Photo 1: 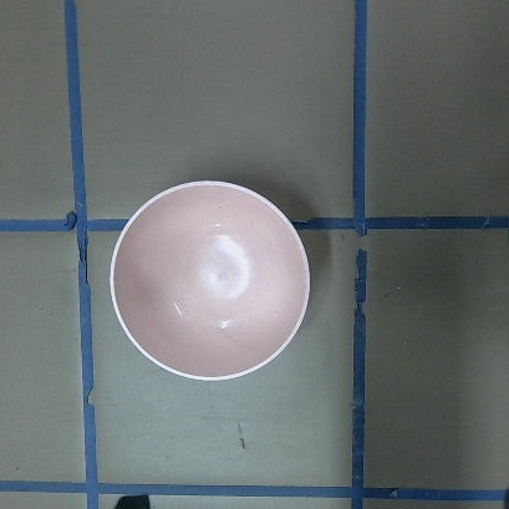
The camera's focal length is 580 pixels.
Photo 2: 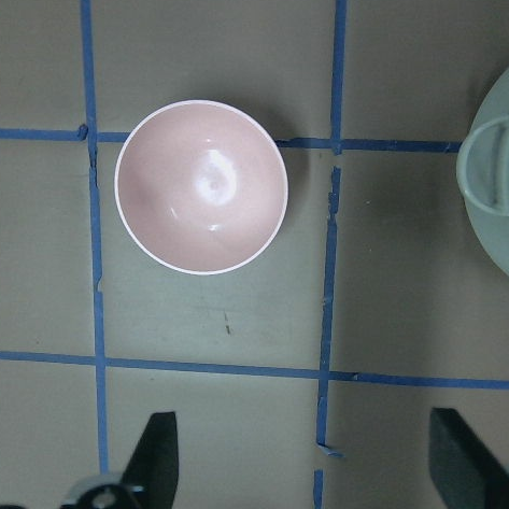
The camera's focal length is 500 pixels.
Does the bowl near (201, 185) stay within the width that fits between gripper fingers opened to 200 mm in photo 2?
Yes.

